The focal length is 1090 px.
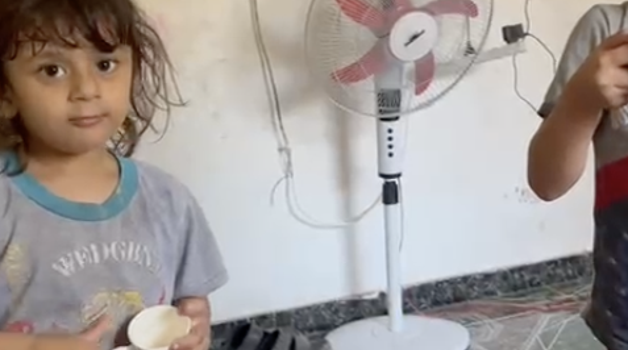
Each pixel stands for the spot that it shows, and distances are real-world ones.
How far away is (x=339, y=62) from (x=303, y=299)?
706 mm

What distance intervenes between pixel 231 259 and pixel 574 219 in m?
1.08

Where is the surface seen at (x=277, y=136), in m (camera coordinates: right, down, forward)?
(-0.09, -0.10, 2.81)

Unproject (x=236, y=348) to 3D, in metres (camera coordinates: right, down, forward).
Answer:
(-0.19, 0.43, 2.71)

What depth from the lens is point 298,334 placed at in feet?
9.10

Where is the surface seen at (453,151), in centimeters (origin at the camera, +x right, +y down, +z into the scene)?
(39, -6, 302)

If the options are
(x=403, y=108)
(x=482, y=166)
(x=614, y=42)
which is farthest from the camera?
(x=482, y=166)

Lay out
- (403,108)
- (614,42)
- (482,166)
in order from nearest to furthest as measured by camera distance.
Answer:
(614,42) → (403,108) → (482,166)

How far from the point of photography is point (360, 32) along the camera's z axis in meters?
2.50

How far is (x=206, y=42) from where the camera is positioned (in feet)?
8.80

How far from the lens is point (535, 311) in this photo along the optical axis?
2.97 m

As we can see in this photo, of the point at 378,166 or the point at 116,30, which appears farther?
the point at 378,166

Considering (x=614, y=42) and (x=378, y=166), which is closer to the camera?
(x=614, y=42)

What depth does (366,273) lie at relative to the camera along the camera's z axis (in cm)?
297

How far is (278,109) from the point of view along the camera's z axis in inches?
110

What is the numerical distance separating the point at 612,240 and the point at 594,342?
157 cm

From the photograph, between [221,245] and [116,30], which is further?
[221,245]

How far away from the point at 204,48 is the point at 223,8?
107 mm

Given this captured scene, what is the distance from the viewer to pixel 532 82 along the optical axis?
3092mm

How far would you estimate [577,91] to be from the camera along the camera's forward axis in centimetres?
109

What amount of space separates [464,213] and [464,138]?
0.22m

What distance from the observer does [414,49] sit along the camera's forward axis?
2.47 m

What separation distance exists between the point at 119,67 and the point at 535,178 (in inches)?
18.4
